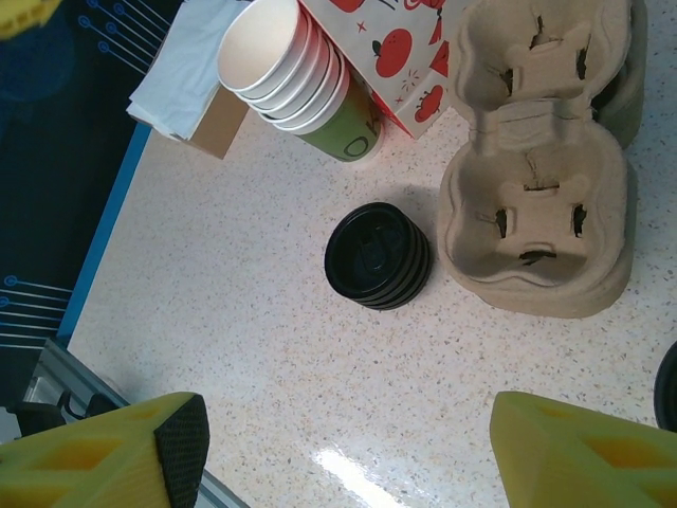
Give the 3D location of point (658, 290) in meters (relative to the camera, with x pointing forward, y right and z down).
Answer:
(0.289, 0.225, 0.023)

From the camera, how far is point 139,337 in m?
0.598

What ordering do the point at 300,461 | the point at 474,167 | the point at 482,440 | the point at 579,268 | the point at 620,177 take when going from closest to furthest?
the point at 620,177 < the point at 579,268 < the point at 474,167 < the point at 482,440 < the point at 300,461

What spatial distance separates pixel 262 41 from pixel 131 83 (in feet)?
1.762

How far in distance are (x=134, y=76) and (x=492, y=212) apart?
2.466 ft

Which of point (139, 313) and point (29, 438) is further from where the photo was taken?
point (139, 313)

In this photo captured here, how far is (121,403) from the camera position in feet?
1.895

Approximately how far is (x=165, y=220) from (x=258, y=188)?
0.627ft

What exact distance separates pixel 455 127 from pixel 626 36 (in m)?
0.188

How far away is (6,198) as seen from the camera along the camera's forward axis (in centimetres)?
65.3

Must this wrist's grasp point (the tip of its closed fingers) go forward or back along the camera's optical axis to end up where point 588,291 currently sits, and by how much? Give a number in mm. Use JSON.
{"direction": "forward", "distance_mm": 128}

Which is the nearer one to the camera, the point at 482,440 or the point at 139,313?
the point at 482,440

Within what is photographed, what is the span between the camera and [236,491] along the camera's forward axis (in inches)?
17.27

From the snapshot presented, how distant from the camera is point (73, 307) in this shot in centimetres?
74.5

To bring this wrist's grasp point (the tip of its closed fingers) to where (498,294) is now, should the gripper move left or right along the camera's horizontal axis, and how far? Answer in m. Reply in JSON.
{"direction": "right", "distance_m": 0.093}

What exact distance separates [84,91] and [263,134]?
0.386 m

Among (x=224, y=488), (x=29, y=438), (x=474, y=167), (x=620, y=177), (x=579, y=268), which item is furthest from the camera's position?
(x=224, y=488)

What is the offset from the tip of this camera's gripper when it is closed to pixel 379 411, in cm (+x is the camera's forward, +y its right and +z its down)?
(28.4, 3.4, 10.5)

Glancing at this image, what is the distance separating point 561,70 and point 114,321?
0.659 m

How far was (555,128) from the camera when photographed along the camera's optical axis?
0.775 feet

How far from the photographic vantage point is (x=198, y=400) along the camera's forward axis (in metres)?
0.089

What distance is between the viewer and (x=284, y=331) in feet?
1.505

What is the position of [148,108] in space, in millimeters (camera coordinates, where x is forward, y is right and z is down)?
(628, -293, -229)

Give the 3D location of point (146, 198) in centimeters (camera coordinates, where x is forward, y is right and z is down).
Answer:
(68.3, -32.0, -9.9)

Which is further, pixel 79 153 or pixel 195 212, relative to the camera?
pixel 79 153

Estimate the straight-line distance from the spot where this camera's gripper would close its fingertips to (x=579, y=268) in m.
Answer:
0.207

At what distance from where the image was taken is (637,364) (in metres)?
0.285
